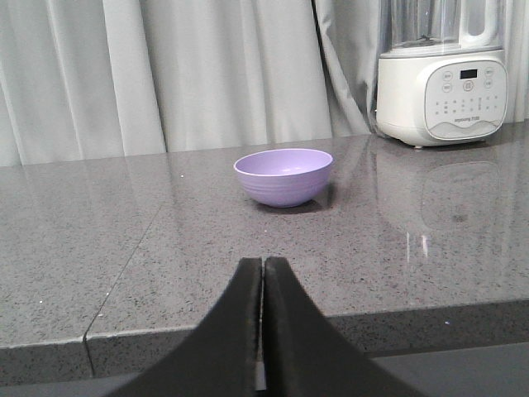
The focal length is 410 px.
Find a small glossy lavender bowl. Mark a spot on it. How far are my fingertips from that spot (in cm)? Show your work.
Where the fingertips would meet: pixel (265, 288), depth ≈ 12.0 cm
Small glossy lavender bowl: pixel (282, 178), depth ≈ 50.2 cm
Forward = object depth − fingertip depth = 50.2 − 12.0 = 38.2 cm
Right of the fingertips ≈ 2.1 cm
Down from the fingertips ≈ -3.8 cm
Straight-line distance = √(forward² + right² + down²) = √(38.2² + 2.1² + (-3.8)²) = 38.4 cm
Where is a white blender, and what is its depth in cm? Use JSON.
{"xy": [441, 95], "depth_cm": 71.7}
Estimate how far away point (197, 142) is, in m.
0.957
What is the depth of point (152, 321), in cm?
34.6
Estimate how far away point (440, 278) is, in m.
0.370
